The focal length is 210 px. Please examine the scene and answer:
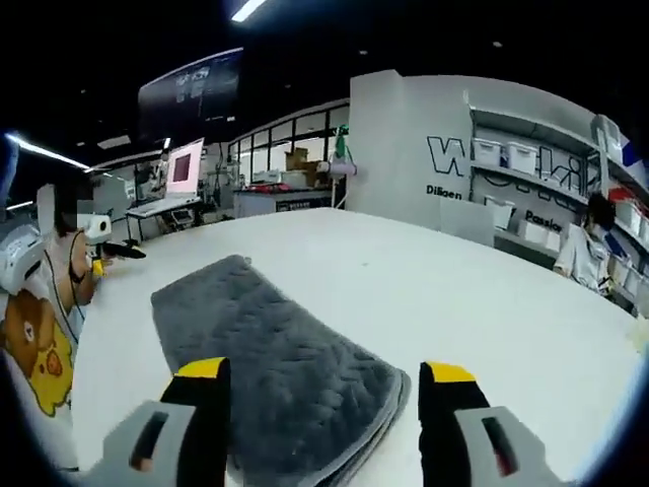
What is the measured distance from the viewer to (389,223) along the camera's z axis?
98.3cm

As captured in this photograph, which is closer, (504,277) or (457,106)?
(504,277)

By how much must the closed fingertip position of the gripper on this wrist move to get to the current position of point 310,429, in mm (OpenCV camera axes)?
(-23, 81, 3)

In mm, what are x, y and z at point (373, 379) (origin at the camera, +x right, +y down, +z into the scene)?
(45, 112, 172)

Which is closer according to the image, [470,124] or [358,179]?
[470,124]

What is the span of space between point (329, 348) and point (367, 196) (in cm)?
293.5

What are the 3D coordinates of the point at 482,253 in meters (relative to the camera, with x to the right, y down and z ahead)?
(0.590, -0.023, 0.647)

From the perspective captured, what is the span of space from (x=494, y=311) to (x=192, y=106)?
3.802ft

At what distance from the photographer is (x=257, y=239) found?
0.650 metres

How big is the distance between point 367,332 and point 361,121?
313.9 centimetres

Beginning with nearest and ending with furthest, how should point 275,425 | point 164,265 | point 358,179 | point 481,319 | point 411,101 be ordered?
point 275,425 → point 481,319 → point 164,265 → point 411,101 → point 358,179

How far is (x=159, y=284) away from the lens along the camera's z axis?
35.1cm

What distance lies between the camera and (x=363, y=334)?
0.897 ft

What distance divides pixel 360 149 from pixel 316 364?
121.97 inches

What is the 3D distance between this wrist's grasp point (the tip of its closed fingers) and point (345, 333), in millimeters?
155

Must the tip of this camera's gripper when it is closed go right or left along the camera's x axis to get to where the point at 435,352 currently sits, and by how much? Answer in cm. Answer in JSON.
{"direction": "right", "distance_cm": 13.2}

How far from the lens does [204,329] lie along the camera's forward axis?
21.9 cm

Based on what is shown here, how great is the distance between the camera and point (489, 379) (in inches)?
6.75

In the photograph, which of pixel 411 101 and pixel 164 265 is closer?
pixel 164 265

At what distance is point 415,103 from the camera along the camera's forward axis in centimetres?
206.5

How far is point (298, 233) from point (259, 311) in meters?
0.510

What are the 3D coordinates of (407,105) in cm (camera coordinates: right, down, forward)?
(108.0, -203.9, 212.9)

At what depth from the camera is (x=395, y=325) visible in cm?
29.1

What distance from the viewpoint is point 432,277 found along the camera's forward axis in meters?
0.444

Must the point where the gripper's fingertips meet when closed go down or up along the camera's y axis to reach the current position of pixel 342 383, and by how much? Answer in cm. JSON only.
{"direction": "down", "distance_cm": 5.7}

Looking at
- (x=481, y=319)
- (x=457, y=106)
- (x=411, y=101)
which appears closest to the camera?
(x=481, y=319)

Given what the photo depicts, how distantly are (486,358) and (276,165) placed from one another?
5.484 metres
